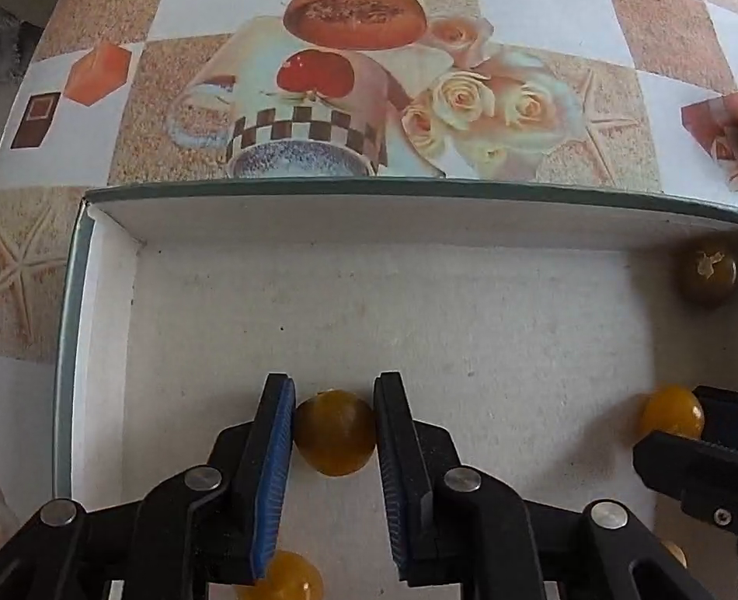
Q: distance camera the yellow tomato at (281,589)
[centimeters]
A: Estimated at 10.3 cm.
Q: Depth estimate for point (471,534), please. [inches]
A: Roughly 2.8 in.
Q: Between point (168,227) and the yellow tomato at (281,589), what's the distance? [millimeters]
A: About 102 mm apart.
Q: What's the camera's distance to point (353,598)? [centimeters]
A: About 11.9 cm from the camera.
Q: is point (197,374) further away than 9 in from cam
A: No
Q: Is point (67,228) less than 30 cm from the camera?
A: Yes
